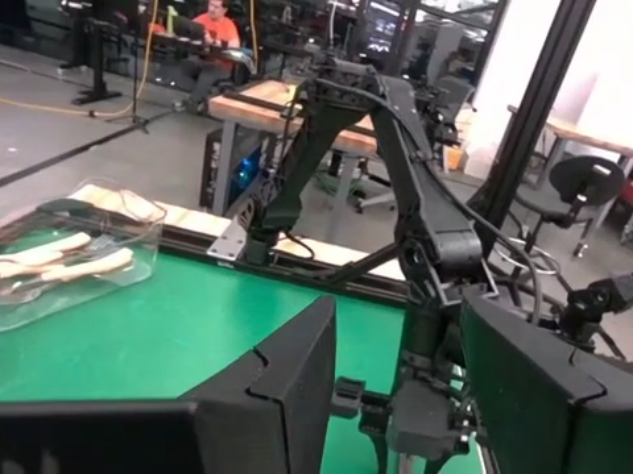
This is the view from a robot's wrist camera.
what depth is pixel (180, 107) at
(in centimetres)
around 441.0 centimetres
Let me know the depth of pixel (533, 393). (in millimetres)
around 66 millimetres
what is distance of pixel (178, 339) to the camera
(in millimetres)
around 581 millimetres
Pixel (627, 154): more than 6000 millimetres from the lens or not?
nope
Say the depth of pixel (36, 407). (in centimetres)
around 3.8 centimetres
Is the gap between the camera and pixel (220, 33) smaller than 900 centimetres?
yep
